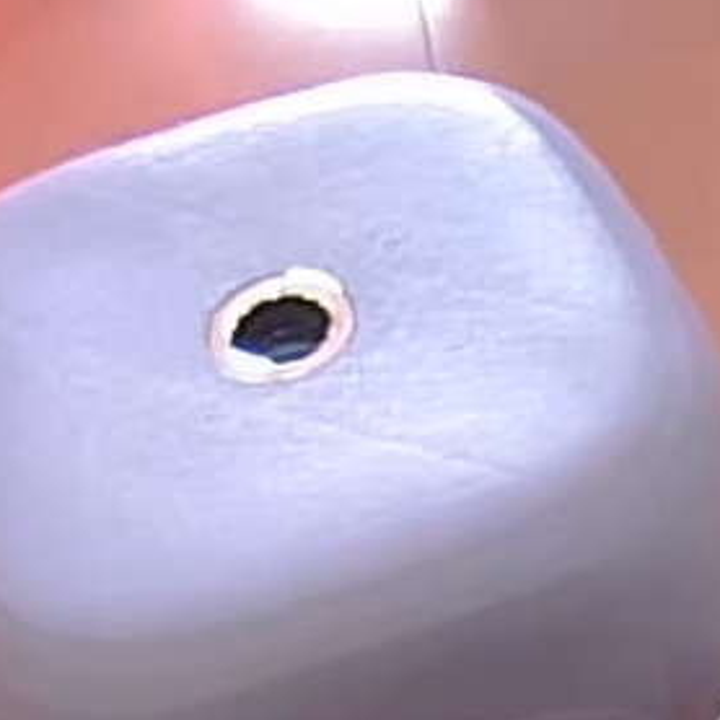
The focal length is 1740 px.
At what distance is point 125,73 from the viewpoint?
187.4cm

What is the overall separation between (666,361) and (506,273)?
0.06m

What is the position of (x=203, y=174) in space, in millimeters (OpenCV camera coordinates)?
(-56, -67, 632)

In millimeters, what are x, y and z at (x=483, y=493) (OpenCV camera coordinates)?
(37, 40, 520)

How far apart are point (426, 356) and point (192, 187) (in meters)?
0.13

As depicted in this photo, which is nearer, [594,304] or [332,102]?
[594,304]

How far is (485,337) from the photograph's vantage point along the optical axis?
21.74 inches

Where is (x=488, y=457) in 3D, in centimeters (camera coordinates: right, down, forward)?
(3.9, 2.9, 52.5)

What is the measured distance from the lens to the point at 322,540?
52.0 cm

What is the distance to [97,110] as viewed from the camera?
1.85m

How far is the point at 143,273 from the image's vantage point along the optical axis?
0.60m

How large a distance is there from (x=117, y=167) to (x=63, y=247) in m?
0.05

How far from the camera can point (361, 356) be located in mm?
561

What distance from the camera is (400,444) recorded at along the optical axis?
536 millimetres

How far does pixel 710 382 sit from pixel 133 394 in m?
0.18

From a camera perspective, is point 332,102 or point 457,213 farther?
point 332,102

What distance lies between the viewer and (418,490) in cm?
52.4

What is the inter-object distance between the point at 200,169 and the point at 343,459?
0.15 m

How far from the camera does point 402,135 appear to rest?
625 mm

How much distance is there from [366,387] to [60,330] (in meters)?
0.11
